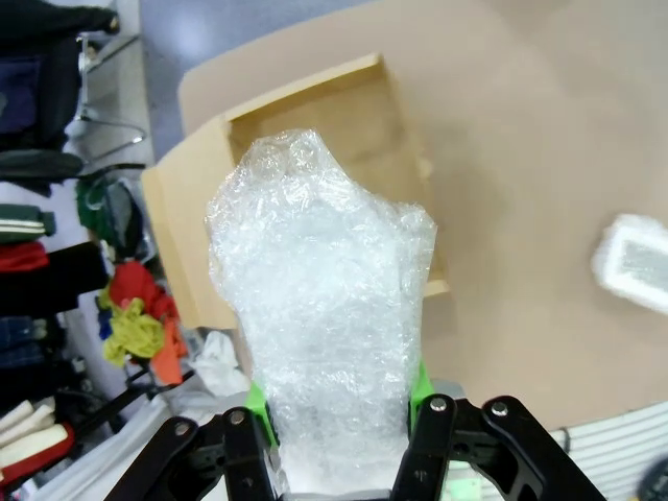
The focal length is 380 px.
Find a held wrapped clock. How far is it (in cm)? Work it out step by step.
Pixel: (323, 324)
Endpoints: (237, 321), (422, 305)
Span in pixels = sqrt((422 - 237)^2 + (321 - 305)^2) = 186 px
Actual span ≈ 5.7 cm
Depth = focal length * actual span / span in pixels = 380 * 5.7 / 186 = 11.6 cm
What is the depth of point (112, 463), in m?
1.225
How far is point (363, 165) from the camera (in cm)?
43.8
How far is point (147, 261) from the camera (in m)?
1.510
